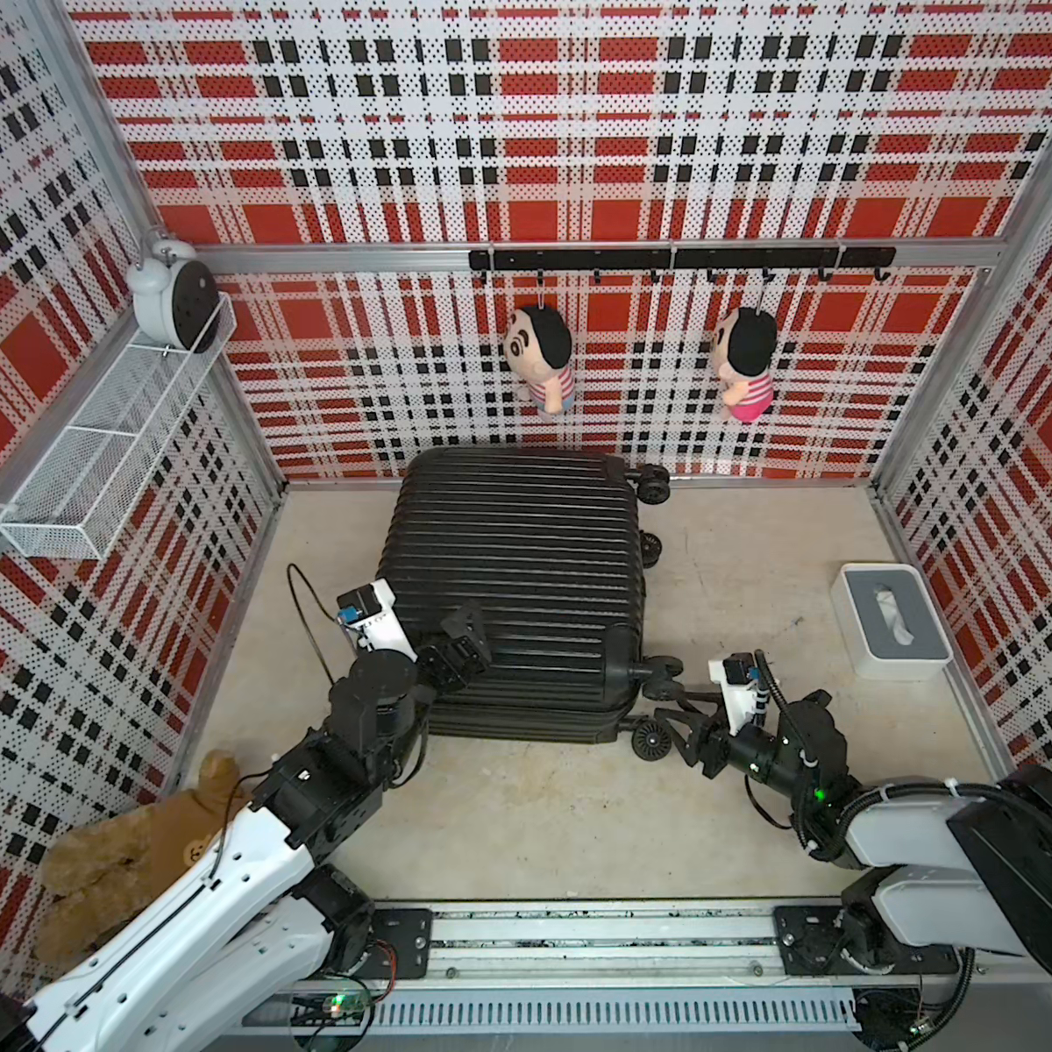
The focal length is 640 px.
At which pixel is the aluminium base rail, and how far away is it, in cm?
(432, 974), 74.7 cm
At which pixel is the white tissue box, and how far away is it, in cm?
(892, 628), 96.5 cm
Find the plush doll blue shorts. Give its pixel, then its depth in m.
(540, 341), 0.925 m
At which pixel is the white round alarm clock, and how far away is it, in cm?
(177, 301), 79.4 cm
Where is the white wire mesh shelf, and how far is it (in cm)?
(75, 504), 69.7 cm
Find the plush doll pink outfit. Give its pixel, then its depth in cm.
(745, 343), 95.7 cm
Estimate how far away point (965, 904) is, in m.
0.534
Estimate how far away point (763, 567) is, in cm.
111.0
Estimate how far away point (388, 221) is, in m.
0.894
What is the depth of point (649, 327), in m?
1.039
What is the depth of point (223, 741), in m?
0.910
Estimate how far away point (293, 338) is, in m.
1.039
